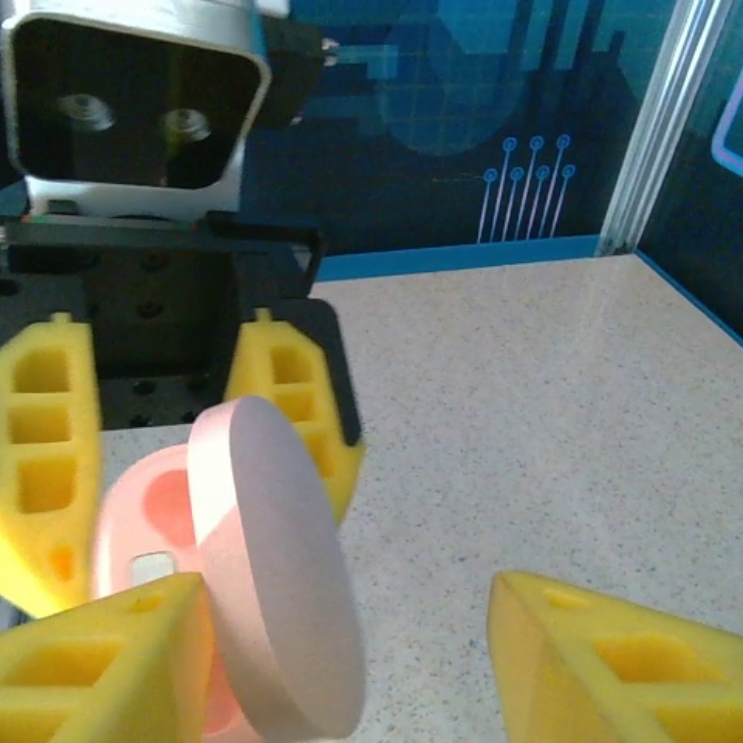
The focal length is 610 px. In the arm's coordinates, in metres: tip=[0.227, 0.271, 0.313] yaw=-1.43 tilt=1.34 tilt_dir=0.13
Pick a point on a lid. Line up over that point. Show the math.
Lid: pixel (285, 573)
Going straight down, the gripper lands at: (349, 628)
Gap right in the image ≈ -0.010 m
Gap up in the image ≈ 0.003 m
Image right, in the arm's axes = (cos(yaw), sin(yaw)) = (cos(-1.43), sin(-1.43)) = (0.140, -0.990)
Image up, in the arm's axes = (-sin(yaw), cos(yaw)) = (0.990, 0.140)
Move = gap right · image right + gap up · image up = -0.010 · (0.140, -0.990) + 0.003 · (0.990, 0.140) = (0.002, 0.010) m
New position = tip + move = (0.227, 0.271) + (0.002, 0.010) = (0.229, 0.281) m
Length of the move = √(0.002² + 0.010²) = 0.010 m
Lined up before moving (within 0.02 m)? 0.010 < 0.02, so yes
